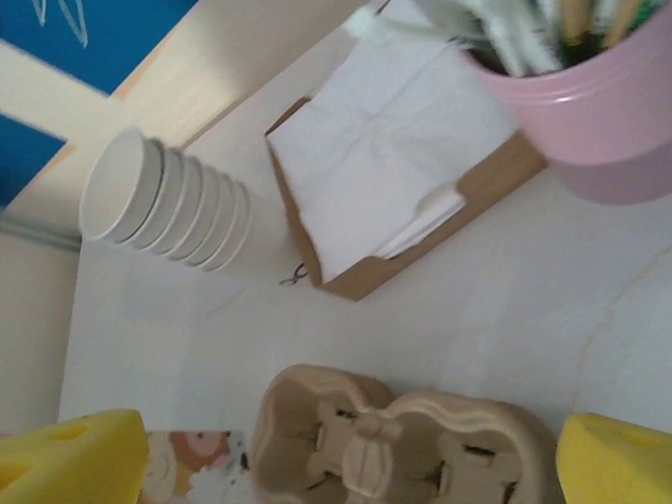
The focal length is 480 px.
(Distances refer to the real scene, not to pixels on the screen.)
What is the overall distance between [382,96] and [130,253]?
0.53m

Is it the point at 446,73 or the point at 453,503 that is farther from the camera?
the point at 446,73

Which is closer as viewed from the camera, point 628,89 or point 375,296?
point 628,89

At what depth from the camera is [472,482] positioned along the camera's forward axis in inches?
11.37

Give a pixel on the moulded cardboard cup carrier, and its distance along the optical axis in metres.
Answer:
(403, 451), 0.292 metres

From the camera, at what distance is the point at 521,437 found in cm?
24.5

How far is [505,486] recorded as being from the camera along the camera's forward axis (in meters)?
0.28

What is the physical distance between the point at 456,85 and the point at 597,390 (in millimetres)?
249

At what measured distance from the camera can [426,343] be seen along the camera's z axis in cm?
38.7

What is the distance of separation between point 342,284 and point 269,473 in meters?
0.16

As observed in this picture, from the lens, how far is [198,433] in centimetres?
40.5

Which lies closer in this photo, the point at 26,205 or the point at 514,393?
the point at 514,393

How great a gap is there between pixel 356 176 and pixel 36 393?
73.8 centimetres

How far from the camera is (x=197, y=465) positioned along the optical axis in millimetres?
388

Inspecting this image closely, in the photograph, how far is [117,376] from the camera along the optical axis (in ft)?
2.30

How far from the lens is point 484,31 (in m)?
0.23

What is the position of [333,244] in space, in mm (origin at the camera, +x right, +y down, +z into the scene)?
(-2, -7, 421)

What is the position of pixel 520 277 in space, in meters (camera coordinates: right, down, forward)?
(0.136, 0.019, 0.352)
